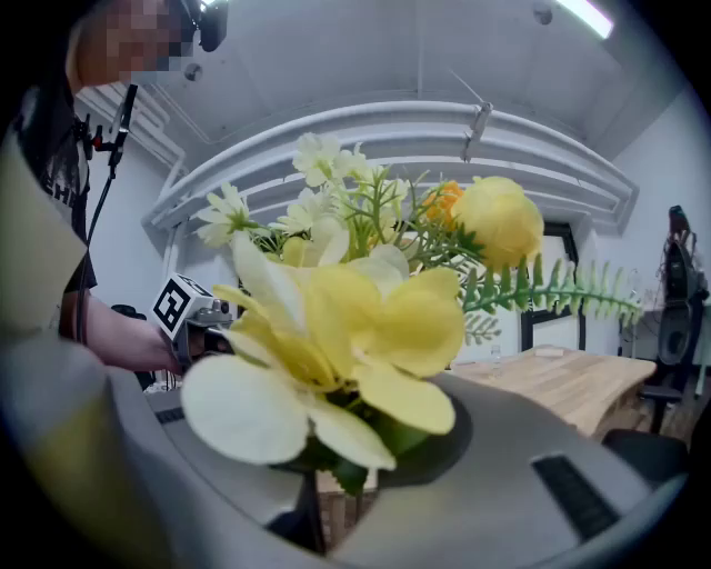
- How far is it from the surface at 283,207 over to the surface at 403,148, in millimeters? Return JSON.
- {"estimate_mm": 1065}
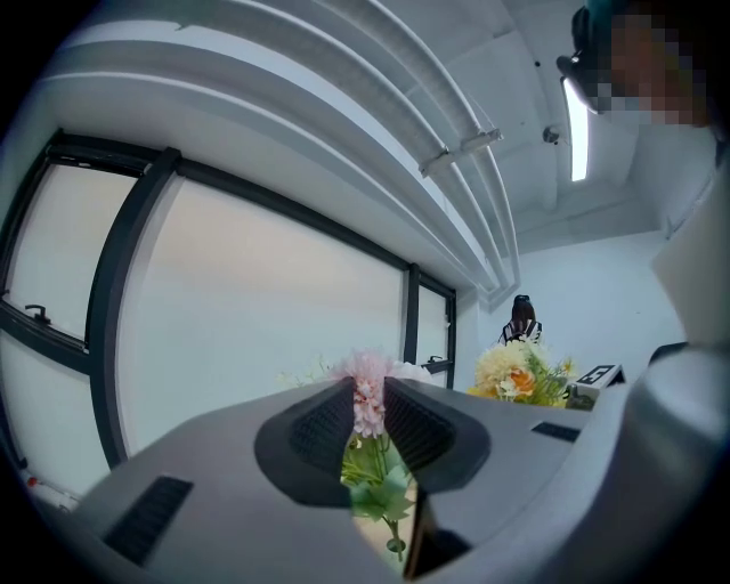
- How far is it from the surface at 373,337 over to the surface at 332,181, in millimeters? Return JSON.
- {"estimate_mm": 962}
